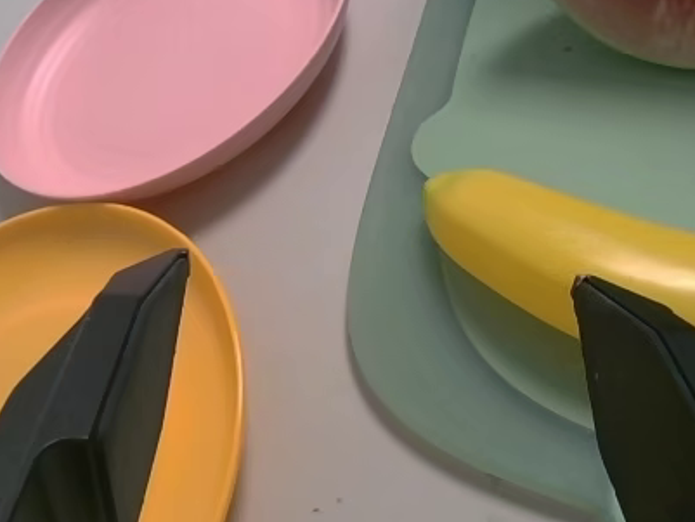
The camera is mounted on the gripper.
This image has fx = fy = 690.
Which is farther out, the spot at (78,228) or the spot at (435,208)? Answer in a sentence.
The spot at (78,228) is more distant.
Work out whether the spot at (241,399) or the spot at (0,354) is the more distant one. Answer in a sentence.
The spot at (0,354) lies farther out.
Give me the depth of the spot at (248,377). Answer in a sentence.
It's about 22.5 cm away.
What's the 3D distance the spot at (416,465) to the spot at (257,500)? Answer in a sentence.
I'd say 4.9 cm.
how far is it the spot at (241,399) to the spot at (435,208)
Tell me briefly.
Around 7.9 cm.
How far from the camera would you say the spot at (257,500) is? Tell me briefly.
About 20.2 cm from the camera.
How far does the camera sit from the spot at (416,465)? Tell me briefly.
About 19.1 cm from the camera.
